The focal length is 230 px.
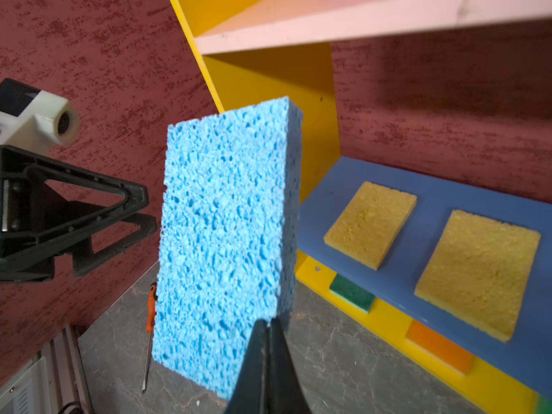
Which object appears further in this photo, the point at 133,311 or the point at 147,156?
the point at 147,156

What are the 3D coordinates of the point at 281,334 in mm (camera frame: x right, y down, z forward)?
(2, 42, 84)

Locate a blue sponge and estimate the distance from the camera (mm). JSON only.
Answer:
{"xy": [226, 233], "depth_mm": 103}

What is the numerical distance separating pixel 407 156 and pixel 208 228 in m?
0.530

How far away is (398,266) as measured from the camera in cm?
29.6

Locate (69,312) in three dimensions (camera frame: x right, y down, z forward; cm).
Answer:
(-51.3, 24.6, 55.5)

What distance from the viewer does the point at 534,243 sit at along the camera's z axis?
259 mm

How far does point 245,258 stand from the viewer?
98 mm

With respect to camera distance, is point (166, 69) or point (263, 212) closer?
point (263, 212)

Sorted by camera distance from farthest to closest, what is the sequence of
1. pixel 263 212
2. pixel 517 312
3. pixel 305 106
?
pixel 305 106, pixel 517 312, pixel 263 212

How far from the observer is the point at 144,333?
0.491m

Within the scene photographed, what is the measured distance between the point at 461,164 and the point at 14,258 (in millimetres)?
601

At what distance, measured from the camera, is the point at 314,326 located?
1.362 feet

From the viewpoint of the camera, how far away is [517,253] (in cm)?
25.7

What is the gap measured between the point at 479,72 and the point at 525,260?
0.259 meters

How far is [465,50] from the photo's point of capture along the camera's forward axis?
1.132ft

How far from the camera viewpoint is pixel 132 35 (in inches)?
18.71
